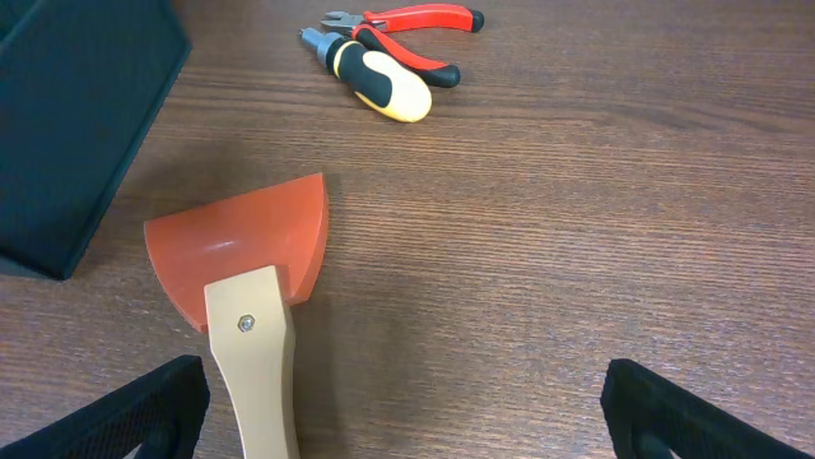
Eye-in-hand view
To get the wooden handle at (x=247, y=311) out of the picture by the shortest sideways route, do I slide it right or left?
A) right B) left
B

If the wooden handle at (x=247, y=311) tows the yellow-black screwdriver at (x=386, y=84) behind it, which way is the pair heading in the image, left or right?
A) left B) right
A

